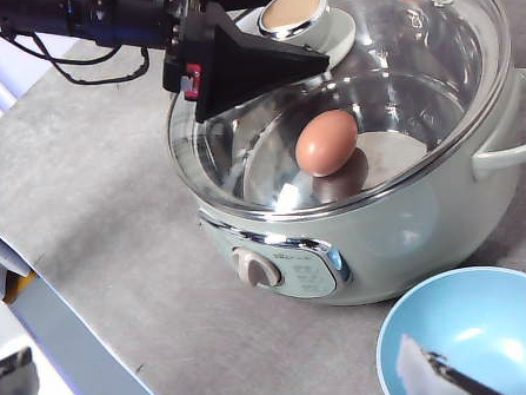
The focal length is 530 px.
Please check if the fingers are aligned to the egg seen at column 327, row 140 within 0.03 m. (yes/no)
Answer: no
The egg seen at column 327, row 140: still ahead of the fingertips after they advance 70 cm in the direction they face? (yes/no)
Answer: no
